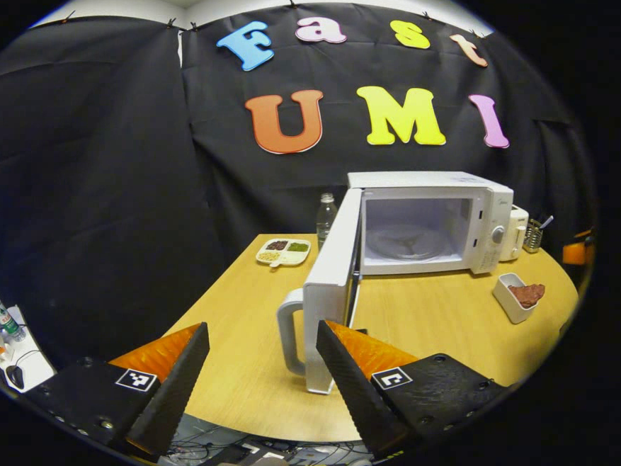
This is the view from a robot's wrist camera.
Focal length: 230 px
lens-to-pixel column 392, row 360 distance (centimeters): 9.5
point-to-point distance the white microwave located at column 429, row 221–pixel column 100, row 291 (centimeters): 107.9
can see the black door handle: False.
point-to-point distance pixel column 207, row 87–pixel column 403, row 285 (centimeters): 105.7
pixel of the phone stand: Not in view.
